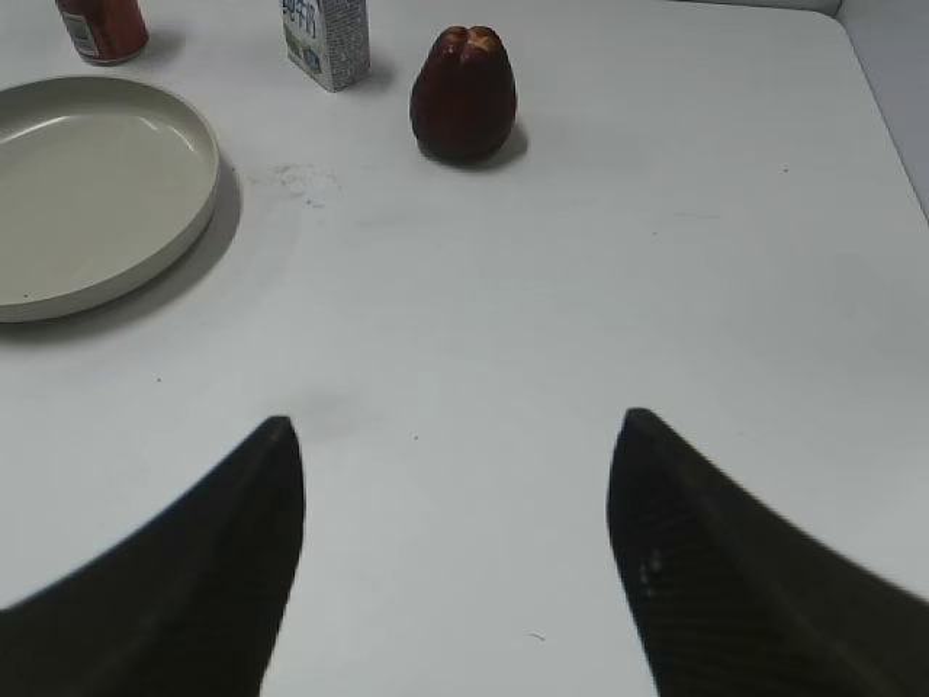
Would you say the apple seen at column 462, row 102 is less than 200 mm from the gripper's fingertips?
nope

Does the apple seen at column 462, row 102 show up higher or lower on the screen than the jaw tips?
higher

